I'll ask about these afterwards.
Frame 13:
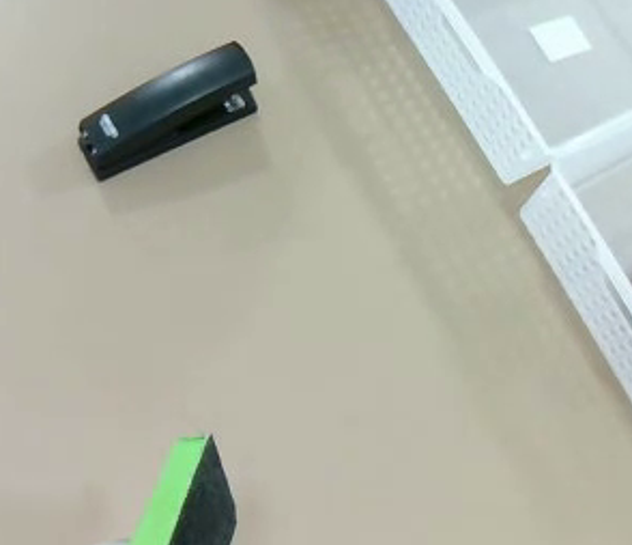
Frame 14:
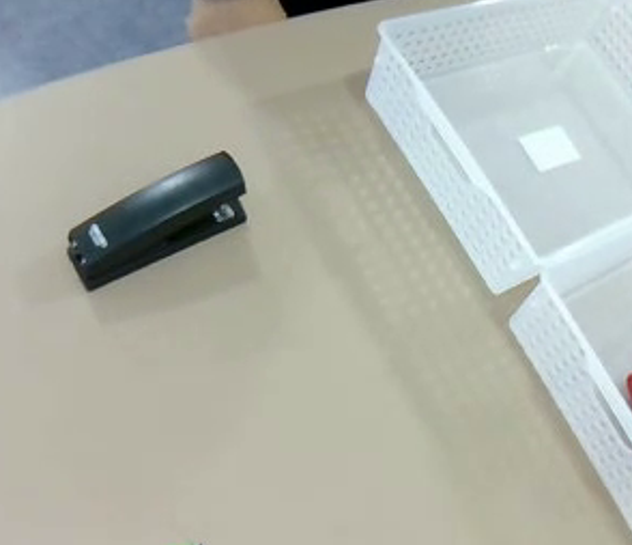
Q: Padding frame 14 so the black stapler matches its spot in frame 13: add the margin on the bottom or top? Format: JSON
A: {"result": "bottom"}
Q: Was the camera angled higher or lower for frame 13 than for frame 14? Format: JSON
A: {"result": "lower"}
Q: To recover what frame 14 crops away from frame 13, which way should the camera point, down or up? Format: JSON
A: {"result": "down"}
